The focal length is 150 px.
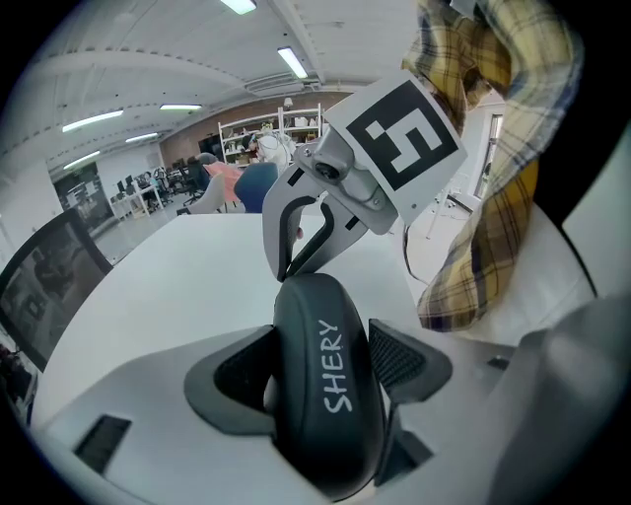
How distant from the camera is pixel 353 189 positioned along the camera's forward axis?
0.100 meters

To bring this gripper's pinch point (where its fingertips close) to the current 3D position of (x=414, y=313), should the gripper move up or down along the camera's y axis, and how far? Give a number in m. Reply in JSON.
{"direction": "down", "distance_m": 0.023}

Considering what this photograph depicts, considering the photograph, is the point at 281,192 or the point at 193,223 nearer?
the point at 281,192

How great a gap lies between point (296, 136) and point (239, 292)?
4440 millimetres

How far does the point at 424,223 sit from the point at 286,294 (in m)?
2.575

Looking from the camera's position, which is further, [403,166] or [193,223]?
[193,223]

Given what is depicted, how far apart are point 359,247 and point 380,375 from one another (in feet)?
0.659

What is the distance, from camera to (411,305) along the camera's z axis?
16.7cm

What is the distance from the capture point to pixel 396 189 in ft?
0.271

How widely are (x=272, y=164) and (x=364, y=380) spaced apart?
1.272 meters

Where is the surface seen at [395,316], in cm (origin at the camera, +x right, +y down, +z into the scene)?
(9.1, 7.7, 15.8)

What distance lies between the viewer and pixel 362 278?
204 mm

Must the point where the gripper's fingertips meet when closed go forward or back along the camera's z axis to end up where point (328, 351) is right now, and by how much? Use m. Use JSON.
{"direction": "back", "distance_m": 0.029}

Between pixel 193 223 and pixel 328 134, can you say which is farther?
pixel 193 223

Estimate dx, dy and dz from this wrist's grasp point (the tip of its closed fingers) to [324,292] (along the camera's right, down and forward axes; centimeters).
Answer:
(-0.3, -2.1, 0.4)

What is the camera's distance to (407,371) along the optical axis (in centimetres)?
6.2

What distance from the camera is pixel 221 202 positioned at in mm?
1136

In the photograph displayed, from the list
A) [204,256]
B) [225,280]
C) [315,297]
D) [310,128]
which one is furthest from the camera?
[310,128]

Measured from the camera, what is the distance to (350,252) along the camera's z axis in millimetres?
246

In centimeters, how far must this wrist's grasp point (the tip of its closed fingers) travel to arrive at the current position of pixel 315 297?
2.1

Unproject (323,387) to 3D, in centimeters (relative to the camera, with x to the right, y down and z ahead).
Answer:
(0.3, 7.4, 6.4)

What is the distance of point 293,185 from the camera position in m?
0.115

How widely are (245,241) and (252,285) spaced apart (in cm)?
11.4

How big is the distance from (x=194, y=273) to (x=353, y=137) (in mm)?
273

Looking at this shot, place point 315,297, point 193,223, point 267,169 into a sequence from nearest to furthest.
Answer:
point 315,297 < point 193,223 < point 267,169

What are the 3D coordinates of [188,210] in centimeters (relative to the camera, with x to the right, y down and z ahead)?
(-95.5, -30.0, 87.3)

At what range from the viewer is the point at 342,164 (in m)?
0.080
